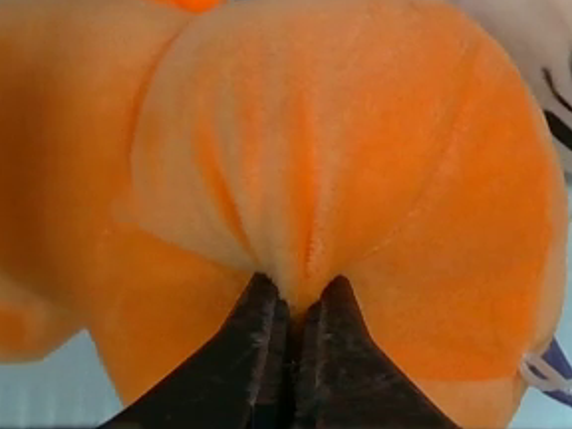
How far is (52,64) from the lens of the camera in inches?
5.87

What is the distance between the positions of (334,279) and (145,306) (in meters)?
0.035

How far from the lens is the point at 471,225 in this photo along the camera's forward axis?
141 millimetres

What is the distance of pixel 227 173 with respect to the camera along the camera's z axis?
129mm

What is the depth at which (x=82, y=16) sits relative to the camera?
15.3 centimetres

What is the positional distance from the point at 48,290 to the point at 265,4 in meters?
0.070

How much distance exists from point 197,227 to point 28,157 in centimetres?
3.8

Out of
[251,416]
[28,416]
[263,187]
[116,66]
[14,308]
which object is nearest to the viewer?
[251,416]

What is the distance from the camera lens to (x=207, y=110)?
0.434 feet

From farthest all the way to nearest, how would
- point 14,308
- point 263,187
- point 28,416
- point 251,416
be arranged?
point 28,416 → point 14,308 → point 263,187 → point 251,416

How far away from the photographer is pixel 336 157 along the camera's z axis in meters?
0.126

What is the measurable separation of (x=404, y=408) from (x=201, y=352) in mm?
31

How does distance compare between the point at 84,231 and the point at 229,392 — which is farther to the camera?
the point at 84,231

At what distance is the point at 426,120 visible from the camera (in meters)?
0.134

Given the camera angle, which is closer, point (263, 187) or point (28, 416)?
point (263, 187)

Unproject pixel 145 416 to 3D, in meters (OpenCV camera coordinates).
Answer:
(-0.015, 0.021, 0.083)

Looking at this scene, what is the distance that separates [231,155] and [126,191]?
2.5 centimetres

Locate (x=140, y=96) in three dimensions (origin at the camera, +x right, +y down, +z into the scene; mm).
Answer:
(-26, -22, 143)

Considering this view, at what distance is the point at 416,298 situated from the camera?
0.476 ft

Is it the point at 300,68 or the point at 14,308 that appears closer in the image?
the point at 300,68

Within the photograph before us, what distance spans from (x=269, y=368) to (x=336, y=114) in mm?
48

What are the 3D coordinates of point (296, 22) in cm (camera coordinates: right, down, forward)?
(0.2, -3.4, 13.7)

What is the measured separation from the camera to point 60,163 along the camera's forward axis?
14.7 centimetres
